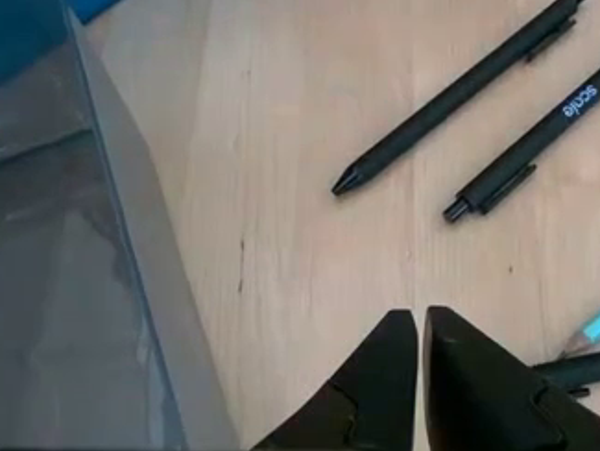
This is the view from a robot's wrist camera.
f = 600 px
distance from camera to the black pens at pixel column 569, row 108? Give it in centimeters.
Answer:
23.0 centimeters.
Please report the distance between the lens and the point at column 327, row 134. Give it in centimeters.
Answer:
25.1 centimeters.
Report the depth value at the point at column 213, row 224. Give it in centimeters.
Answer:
24.2 centimeters.
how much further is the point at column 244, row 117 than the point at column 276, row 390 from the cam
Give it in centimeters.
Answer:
4.7 centimeters.
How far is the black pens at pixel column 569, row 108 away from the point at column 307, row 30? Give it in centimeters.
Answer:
12.0 centimeters.
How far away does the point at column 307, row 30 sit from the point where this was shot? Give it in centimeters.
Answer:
27.4 centimeters.
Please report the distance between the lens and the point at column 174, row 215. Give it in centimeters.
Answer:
24.7 centimeters.
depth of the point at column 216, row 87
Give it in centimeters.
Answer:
26.8 centimeters.
